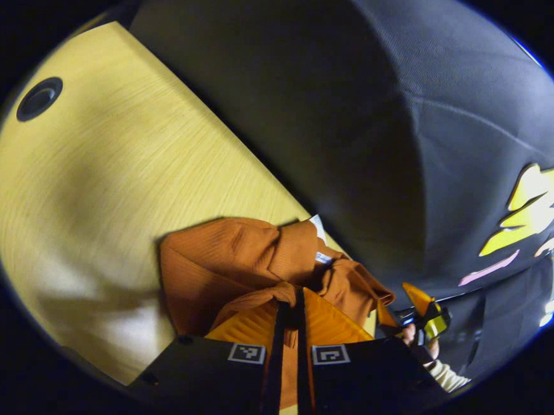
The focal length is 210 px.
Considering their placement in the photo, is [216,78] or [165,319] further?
[216,78]

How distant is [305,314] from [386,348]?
1.97 inches

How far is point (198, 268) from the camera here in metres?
0.137

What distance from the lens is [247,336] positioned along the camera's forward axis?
73mm

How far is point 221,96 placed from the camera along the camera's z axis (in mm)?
211

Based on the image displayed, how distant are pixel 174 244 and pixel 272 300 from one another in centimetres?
8.2

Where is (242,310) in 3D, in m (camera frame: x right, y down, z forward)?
(-0.020, 0.062, 0.095)

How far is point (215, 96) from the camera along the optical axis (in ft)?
0.697

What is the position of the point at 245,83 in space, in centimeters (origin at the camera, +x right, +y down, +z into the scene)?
(-4.1, -16.0, 19.1)

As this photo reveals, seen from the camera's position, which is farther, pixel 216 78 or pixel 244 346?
pixel 216 78

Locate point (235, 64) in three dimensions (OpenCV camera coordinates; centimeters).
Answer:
(-5.3, -17.9, 17.0)

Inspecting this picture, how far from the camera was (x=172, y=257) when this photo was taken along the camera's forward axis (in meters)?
0.128

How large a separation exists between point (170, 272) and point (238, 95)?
222 mm

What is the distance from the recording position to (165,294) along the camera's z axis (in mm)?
121

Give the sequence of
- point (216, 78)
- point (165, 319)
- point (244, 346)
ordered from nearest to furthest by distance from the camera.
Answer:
point (244, 346) → point (165, 319) → point (216, 78)

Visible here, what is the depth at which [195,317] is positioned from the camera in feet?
0.394

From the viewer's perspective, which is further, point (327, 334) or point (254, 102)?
point (254, 102)

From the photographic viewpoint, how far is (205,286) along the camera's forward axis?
133 mm

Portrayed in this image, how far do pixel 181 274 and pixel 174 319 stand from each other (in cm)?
4.0

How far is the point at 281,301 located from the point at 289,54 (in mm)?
235

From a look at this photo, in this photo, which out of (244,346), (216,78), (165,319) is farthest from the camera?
(216,78)

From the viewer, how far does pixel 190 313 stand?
120mm
